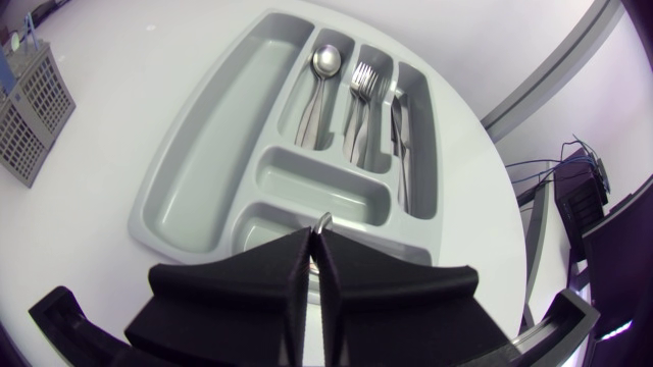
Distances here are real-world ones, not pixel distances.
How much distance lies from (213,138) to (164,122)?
68 millimetres

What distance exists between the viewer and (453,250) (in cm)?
26.1

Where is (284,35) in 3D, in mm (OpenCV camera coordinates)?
(-53, -220, 324)

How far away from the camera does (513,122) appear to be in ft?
1.281

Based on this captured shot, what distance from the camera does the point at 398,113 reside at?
33.5 centimetres

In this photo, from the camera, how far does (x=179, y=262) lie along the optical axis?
166 mm

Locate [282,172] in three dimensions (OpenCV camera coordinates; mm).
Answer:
(-34, 1, 222)

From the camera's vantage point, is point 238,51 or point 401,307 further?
point 238,51

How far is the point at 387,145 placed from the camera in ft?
0.883

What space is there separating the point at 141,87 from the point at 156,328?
323 mm

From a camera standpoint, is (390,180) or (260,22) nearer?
(390,180)

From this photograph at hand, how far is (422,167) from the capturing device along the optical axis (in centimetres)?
27.0

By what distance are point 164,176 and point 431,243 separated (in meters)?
0.261

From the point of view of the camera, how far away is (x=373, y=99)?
0.324 metres

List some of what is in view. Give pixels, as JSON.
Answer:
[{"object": "utensil", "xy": [323, 218]}]

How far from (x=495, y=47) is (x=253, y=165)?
0.731 meters

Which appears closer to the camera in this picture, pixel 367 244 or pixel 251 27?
pixel 367 244

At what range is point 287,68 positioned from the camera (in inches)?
12.36
